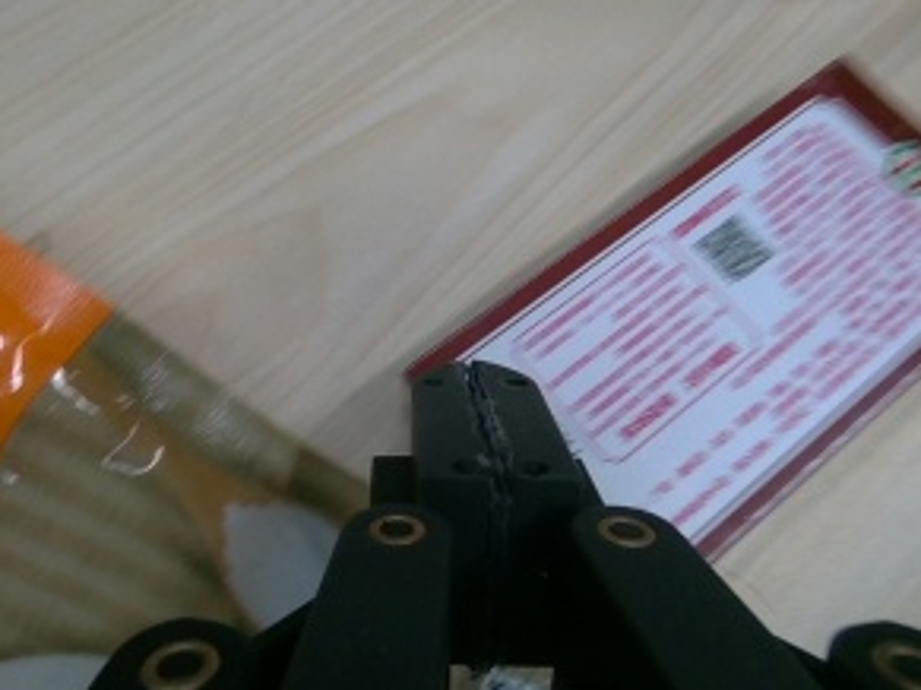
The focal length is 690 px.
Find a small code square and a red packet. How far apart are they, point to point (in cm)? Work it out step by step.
Small code square: pixel (726, 245), depth ≈ 16.0 cm
Red packet: pixel (732, 324), depth ≈ 15.4 cm
Offset across the image ≈ 1.9 cm
Depth offset = 16.0 - 15.4 = 0.6 cm
Distance = sqrt(offset across the image^2 + depth offset^2) = sqrt(1.9^2 + 0.6^2) = 2.0 cm
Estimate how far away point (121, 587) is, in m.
0.108
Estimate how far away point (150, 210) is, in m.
0.162
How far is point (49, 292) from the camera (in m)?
0.113
